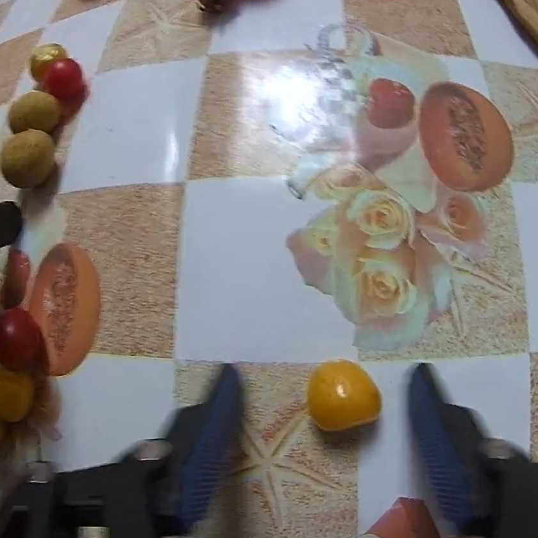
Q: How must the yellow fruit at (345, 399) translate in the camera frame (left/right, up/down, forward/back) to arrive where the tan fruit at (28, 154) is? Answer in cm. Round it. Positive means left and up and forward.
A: (+13, +9, +1)
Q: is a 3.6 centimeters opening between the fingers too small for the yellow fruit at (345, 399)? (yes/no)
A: no
